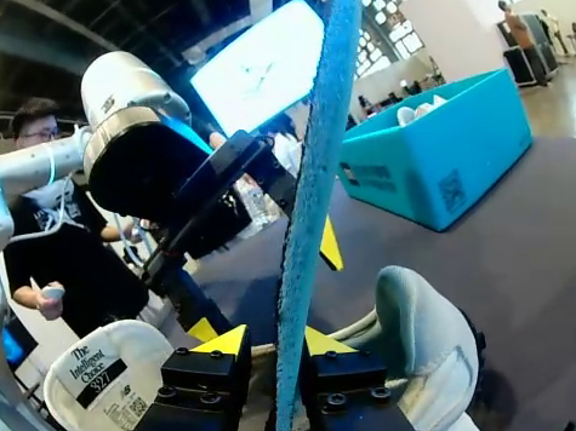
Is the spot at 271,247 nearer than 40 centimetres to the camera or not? No.
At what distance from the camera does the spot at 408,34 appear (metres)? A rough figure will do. 4.78 metres.
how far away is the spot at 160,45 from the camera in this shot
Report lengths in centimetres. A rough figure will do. 429 centimetres.
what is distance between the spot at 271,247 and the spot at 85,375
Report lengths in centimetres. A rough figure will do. 57 centimetres.
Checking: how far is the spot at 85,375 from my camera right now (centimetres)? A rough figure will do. 7 centimetres.
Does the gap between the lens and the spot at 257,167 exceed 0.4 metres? No.
